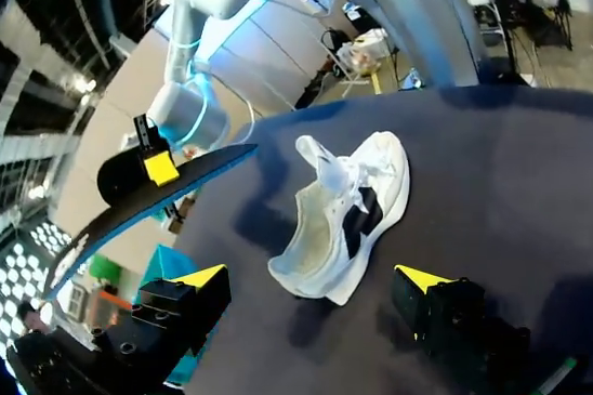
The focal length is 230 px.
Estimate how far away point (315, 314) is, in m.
0.323
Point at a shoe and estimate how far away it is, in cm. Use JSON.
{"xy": [355, 199], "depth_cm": 29.4}
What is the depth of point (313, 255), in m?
0.301
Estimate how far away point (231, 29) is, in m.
1.508
